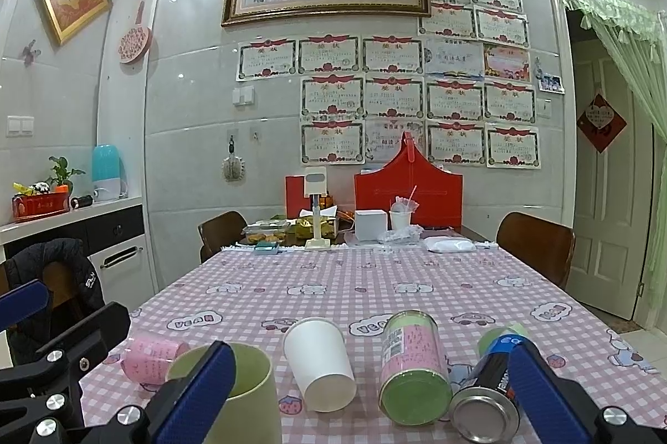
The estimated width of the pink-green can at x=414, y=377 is 0.06 m.
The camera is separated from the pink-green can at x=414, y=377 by 0.28 m.
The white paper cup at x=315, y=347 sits 0.33 m from the camera.
